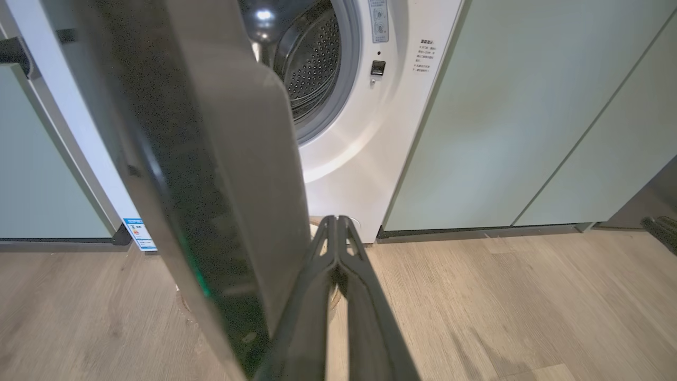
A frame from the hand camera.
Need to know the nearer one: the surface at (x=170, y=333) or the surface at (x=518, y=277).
The surface at (x=170, y=333).
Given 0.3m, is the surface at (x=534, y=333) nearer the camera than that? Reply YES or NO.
NO.
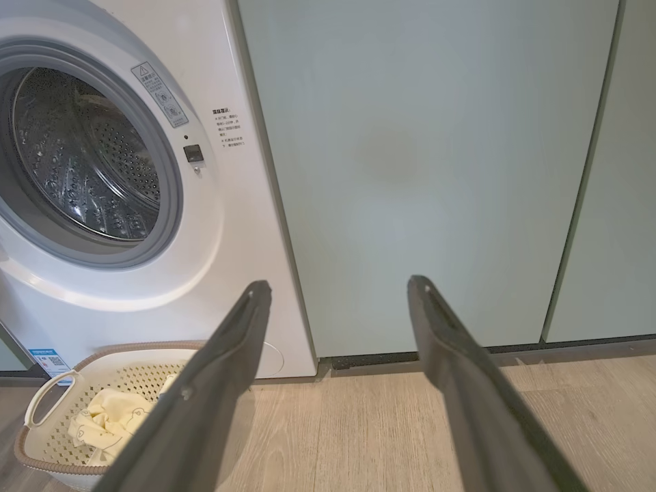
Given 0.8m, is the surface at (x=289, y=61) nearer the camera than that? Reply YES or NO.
YES.
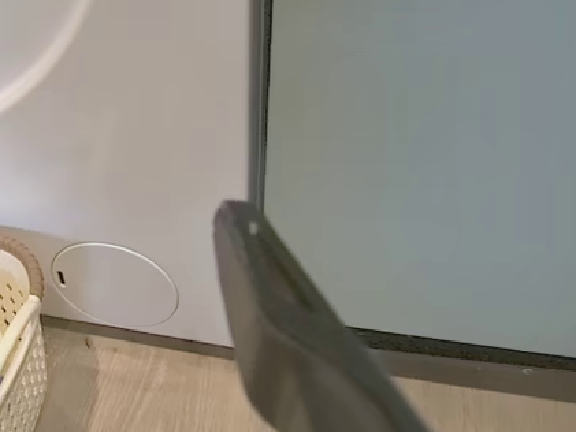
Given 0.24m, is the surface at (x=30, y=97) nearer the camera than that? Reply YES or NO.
NO.
